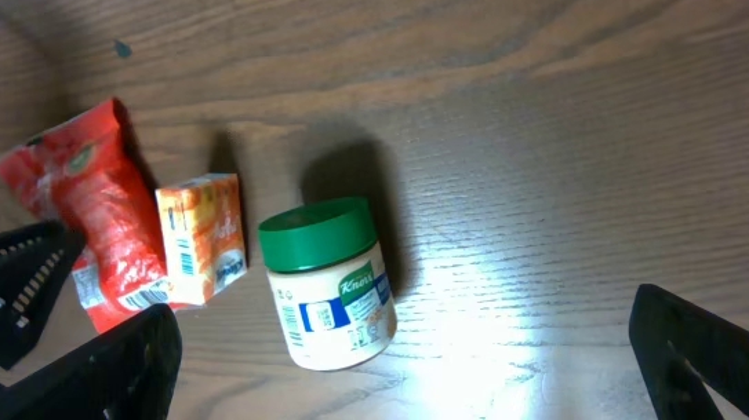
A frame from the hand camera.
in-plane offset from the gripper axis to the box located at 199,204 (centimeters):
left: 12.0, down: 6.2
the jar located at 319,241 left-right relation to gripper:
left
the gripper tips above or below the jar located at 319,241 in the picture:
below
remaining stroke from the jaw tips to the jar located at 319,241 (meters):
0.123
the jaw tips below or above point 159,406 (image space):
above
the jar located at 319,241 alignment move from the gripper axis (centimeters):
left: 3.9, down: 5.8
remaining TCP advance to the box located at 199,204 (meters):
0.169
